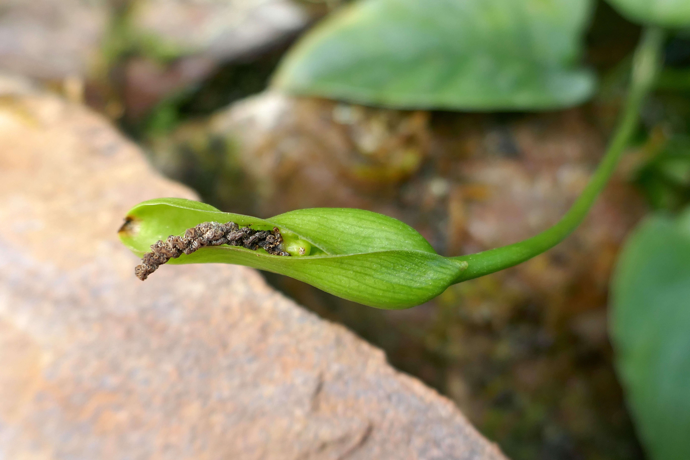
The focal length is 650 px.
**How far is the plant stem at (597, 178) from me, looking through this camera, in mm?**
Its depth is about 97 mm.

